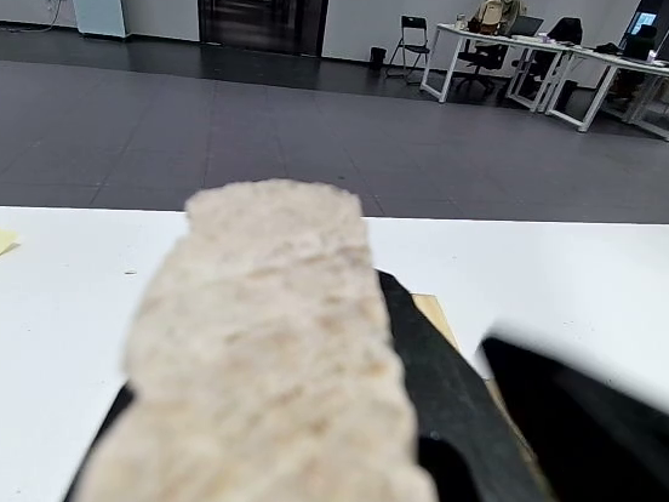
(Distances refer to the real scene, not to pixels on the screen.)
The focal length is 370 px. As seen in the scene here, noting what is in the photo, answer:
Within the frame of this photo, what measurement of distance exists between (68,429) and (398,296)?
22.9 cm

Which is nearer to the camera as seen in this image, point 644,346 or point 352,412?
point 352,412

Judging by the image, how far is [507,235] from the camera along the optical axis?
43.5 cm

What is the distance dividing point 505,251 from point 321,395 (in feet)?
1.320

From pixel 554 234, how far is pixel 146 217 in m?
0.461

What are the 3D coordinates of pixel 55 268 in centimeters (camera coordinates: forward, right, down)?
(29.2, -22.7, 1.5)

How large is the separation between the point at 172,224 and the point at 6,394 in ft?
0.613

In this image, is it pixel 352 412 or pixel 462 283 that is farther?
pixel 462 283

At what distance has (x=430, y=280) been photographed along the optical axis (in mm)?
355

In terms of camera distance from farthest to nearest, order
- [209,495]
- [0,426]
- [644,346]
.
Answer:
[644,346] → [0,426] → [209,495]

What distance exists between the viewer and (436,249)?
1.293 ft

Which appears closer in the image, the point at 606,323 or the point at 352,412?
the point at 352,412

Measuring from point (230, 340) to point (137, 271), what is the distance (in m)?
0.283

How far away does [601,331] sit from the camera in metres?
0.338

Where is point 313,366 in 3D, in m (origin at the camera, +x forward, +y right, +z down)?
(0.060, -0.004, 0.019)

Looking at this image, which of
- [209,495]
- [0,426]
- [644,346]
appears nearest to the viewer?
[209,495]

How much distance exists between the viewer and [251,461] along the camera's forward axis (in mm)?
50

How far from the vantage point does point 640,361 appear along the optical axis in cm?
31.7

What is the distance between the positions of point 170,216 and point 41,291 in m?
0.127

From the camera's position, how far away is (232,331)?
6.4 centimetres

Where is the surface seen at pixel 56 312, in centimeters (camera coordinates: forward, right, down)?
(26.2, -20.3, 4.5)

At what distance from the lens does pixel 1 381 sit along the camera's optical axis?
21.8 cm

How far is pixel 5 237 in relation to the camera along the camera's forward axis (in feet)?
1.011
